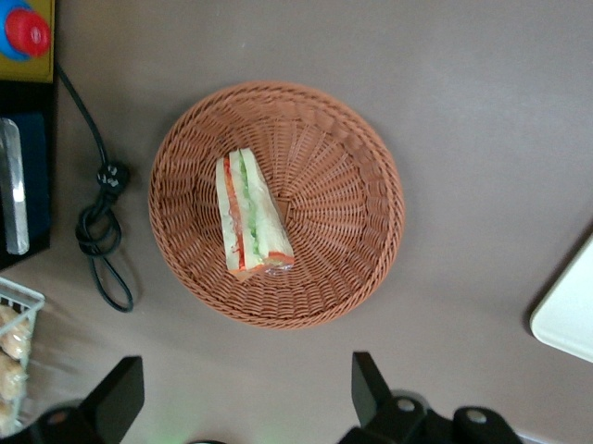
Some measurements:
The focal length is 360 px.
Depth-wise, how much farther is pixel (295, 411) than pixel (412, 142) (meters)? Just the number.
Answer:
0.153
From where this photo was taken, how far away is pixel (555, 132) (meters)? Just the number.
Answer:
0.393
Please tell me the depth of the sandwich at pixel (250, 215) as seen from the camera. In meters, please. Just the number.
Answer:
0.369
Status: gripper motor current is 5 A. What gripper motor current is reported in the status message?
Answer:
5 A
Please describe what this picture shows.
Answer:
The picture shows a wrapped sandwich in a round woven basket on a grey surface, with a coiled cable and a crate of wrapped items to the left and black gripper parts along the bottom edge.
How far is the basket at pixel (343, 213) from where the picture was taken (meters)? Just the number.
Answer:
0.432
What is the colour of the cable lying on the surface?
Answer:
Black
